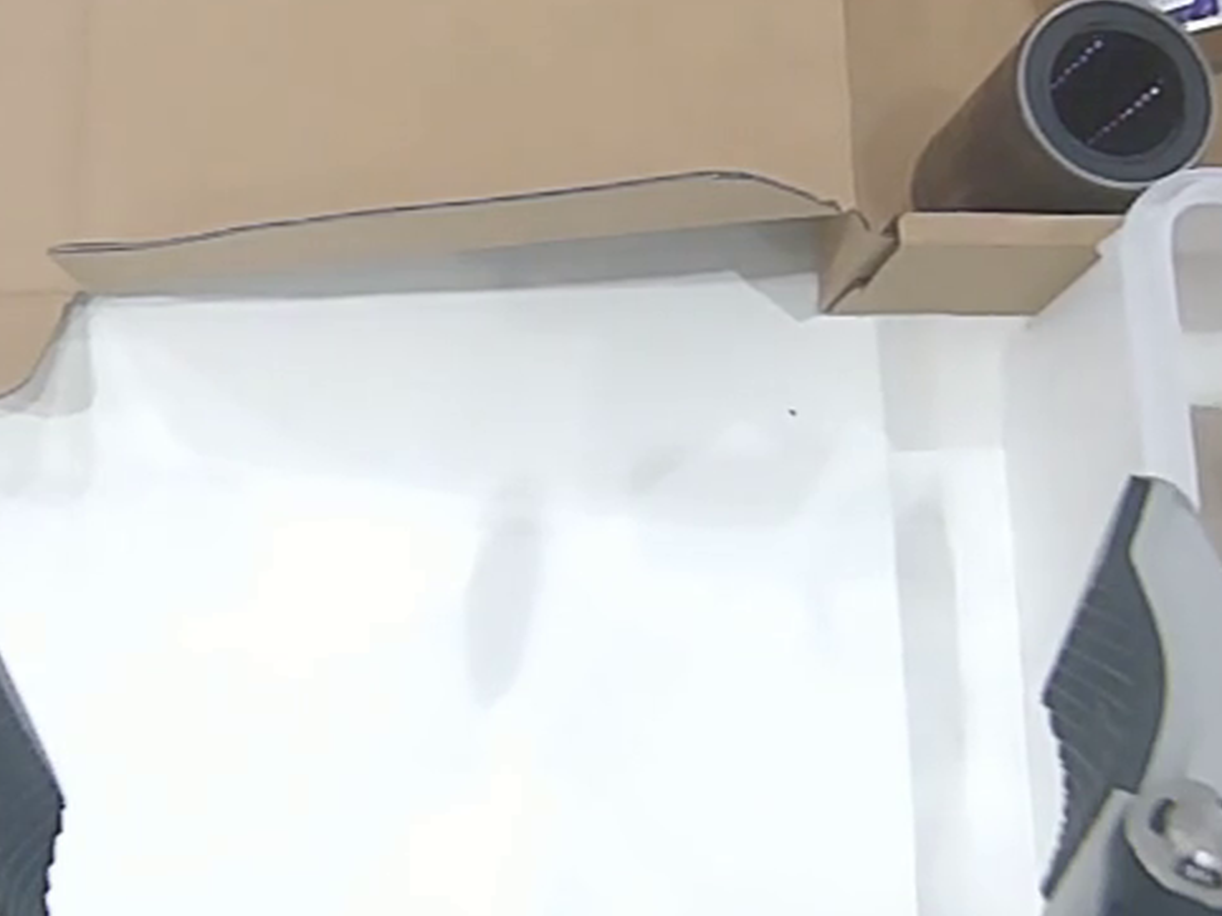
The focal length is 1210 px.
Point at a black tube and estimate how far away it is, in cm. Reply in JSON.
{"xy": [1099, 105], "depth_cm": 30.6}
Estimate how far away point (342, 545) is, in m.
0.33
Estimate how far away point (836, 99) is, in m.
0.29
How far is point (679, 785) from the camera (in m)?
0.32
